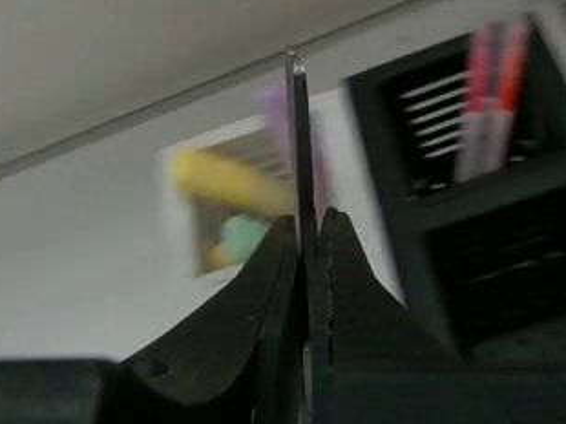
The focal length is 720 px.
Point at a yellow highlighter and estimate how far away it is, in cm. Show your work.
Position in the image: (225, 181)
Endpoints: (226, 206), (240, 162)
Size in the image = √((240 - 226)² + (206 - 162)²) = 46 px
Actual size ≈ 2.4 cm
Depth = focal length · actual size / size in the image = 720 · 2.4 / 46 = 37.6 cm
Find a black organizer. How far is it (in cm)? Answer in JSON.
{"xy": [526, 264], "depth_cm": 36.1}
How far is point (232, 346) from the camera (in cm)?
8.2
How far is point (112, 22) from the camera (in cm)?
54.0
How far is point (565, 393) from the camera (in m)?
0.033
